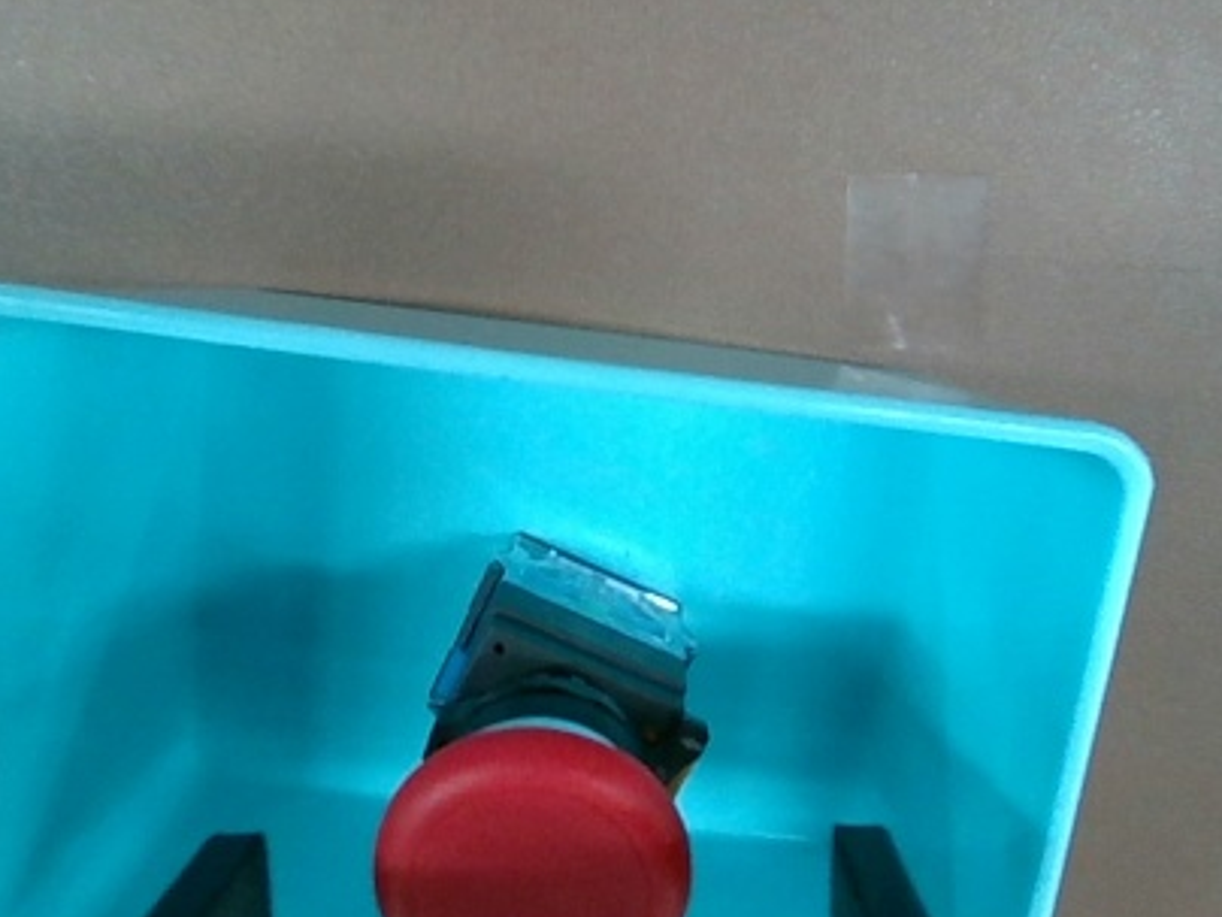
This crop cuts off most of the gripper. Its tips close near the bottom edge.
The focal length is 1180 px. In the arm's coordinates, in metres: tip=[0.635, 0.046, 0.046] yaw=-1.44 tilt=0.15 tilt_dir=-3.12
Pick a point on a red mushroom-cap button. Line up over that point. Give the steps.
Red mushroom-cap button: at (533, 882)
Going straight down, the gripper lands at: (552, 874)
Offset right in the picture ≈ -0.002 m
Offset up in the picture ≈ 0.005 m
Picture right, in the arm's axes = (cos(yaw), sin(yaw)) = (cos(-1.44), sin(-1.44)) = (0.130, -0.991)
Picture up, in the arm's axes = (-sin(yaw), cos(yaw)) = (0.991, 0.130)
Move = offset right * picture right + offset up * picture up = -0.002 * (0.130, -0.991) + 0.005 * (0.991, 0.130) = (0.005, 0.003) m
Goal = tip + move = (0.635, 0.046) + (0.005, 0.003) = (0.640, 0.049) m
Distance to move = sqrt(0.005^2 + 0.003^2) = 0.006 m
Already lined up (within 0.02 m)? 0.006 < 0.02, so yes
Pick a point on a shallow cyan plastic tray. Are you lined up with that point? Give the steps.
Shallow cyan plastic tray: at (43, 597)
Going straight down, the gripper lands at: (552, 874)
Offset right in the picture ≈ -0.072 m
Offset up in the picture ≈ 0.039 m
Picture right, in the arm's axes = (cos(yaw), sin(yaw)) = (cos(-1.44), sin(-1.44)) = (0.130, -0.991)
Picture up, in the arm's axes = (-sin(yaw), cos(yaw)) = (0.991, 0.130)
Move = offset right * picture right + offset up * picture up = -0.072 * (0.130, -0.991) + 0.039 * (0.991, 0.130) = (0.029, 0.076) m
Goal = tip + move = (0.635, 0.046) + (0.029, 0.076) = (0.664, 0.122) m
Distance to move = sqrt(0.029^2 + 0.076^2) = 0.081 m
Lined up (within 0.02 m)? 0.081 >= 0.02, so no
